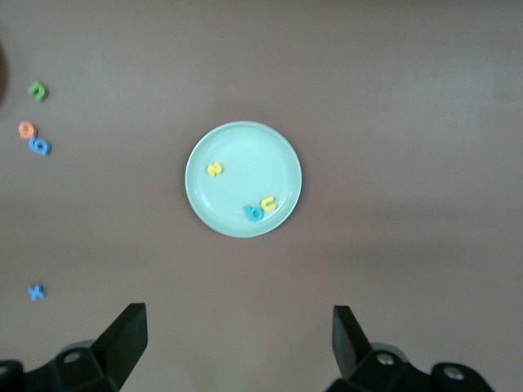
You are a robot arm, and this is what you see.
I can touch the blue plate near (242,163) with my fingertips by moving 2.3 cm left, 7.2 cm up and 40.2 cm forward.
